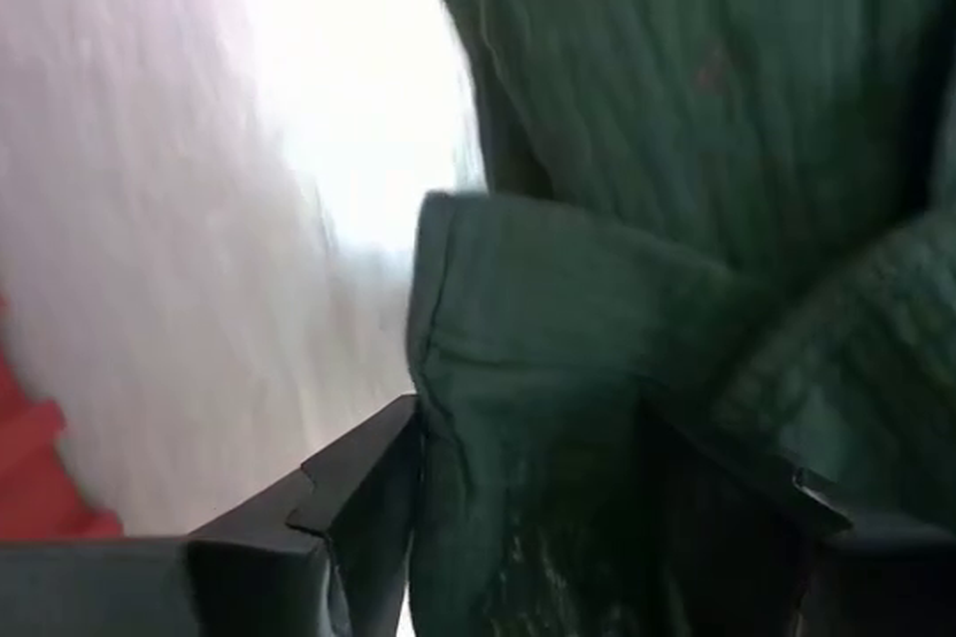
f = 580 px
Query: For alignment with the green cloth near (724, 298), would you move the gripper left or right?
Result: Right.
